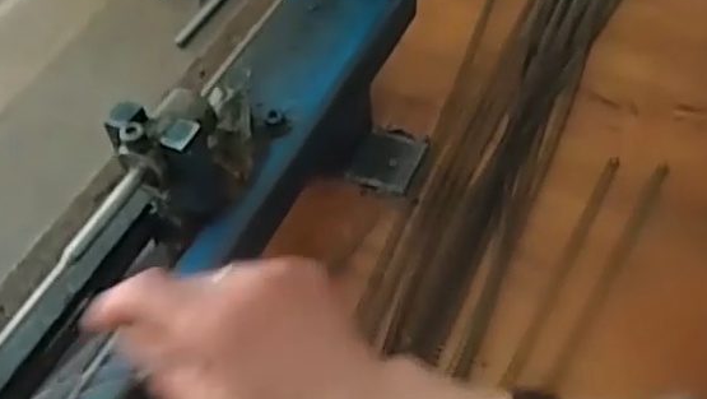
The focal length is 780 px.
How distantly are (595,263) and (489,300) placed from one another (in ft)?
0.26

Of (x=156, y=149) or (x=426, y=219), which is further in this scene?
(x=426, y=219)

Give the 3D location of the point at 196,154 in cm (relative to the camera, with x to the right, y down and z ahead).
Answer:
(-8.9, -2.6, 44.7)

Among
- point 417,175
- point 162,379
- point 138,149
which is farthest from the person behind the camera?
point 417,175

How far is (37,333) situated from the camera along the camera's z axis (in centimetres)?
41.3

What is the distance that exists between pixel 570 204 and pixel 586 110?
0.302 feet

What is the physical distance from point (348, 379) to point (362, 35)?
0.883 feet

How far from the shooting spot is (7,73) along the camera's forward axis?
67.1 centimetres

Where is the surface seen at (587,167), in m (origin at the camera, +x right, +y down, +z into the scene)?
(0.170, -0.023, 0.556)

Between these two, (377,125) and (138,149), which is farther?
(377,125)

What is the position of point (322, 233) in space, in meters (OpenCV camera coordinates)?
(-0.020, 0.023, 0.525)

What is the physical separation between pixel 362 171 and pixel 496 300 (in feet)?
0.46

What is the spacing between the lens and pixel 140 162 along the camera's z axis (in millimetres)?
399

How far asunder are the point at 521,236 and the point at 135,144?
0.864 feet

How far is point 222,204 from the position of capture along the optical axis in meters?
0.46

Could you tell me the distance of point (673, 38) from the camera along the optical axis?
0.64 m

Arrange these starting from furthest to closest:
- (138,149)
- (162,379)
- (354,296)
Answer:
(354,296)
(138,149)
(162,379)

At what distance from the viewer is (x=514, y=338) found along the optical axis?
47.6cm

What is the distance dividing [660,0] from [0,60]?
0.57m

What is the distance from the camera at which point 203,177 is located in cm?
45.0

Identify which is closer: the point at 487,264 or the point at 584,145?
the point at 487,264

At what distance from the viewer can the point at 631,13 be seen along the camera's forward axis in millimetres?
654

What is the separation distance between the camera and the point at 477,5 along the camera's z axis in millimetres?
663
